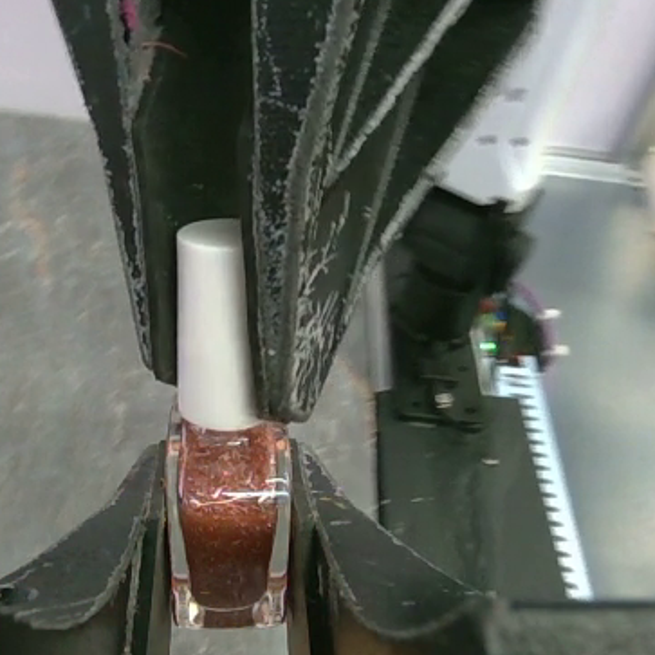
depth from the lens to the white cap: 10.7cm
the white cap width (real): 1.1cm
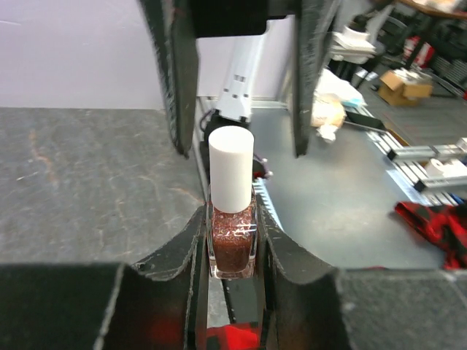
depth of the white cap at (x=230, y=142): 9.4cm
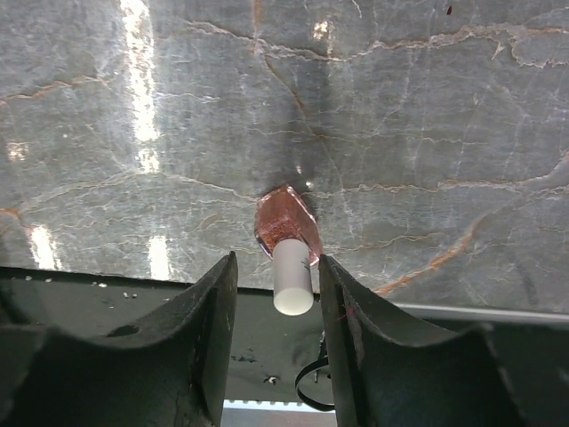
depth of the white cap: 13.0cm
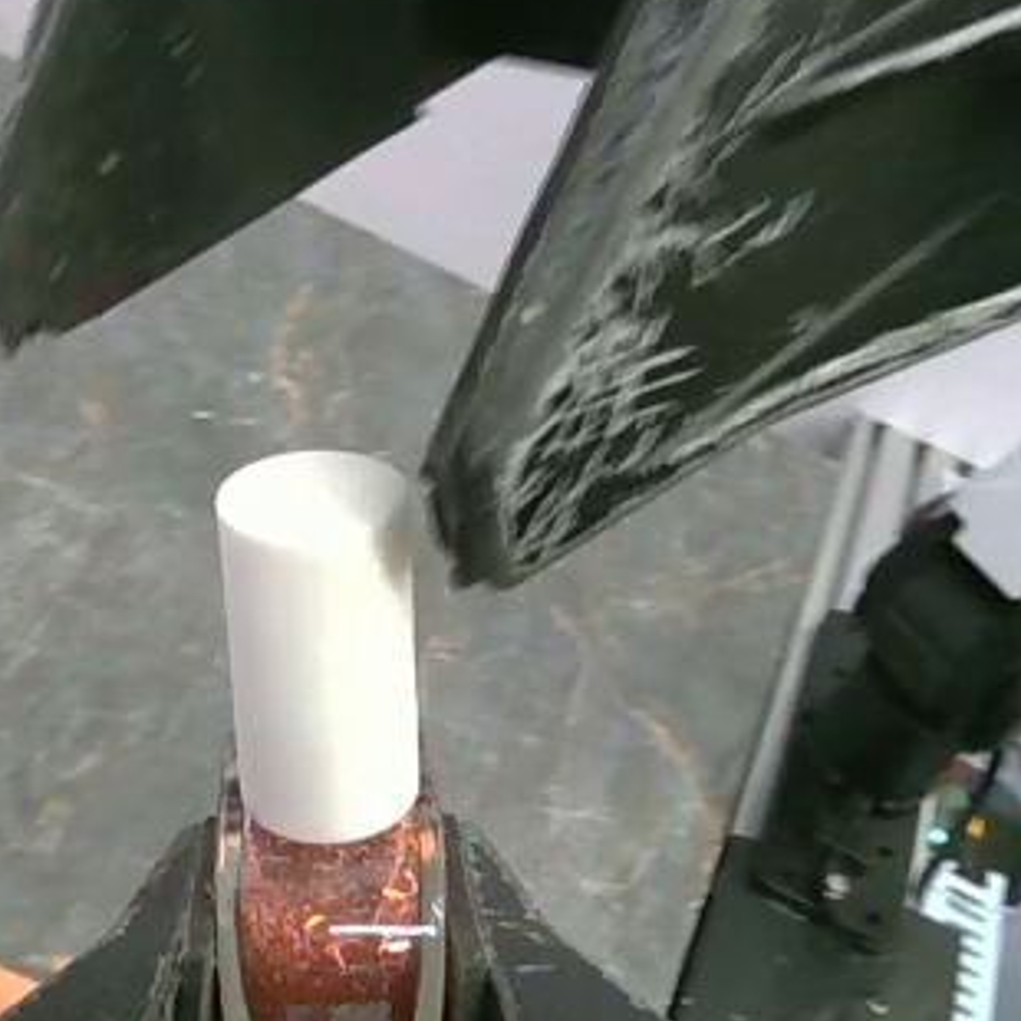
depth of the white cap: 9.8cm
